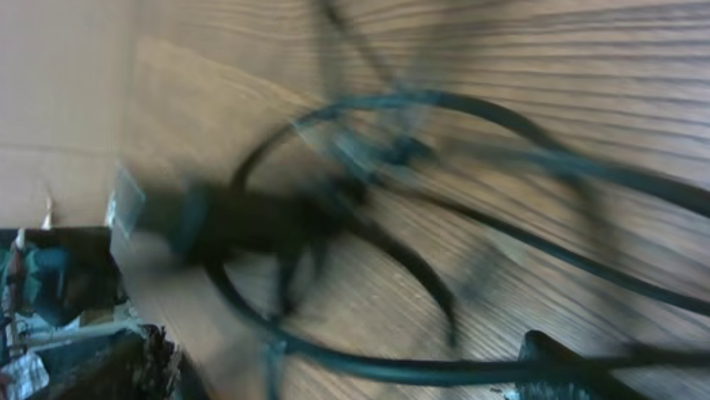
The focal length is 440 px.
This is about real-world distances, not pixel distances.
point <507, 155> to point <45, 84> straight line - 0.775 m.
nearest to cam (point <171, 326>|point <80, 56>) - Point <171, 326>.
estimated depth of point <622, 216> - 0.198 m.
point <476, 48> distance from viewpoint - 0.254 m.
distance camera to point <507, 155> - 0.239 m.
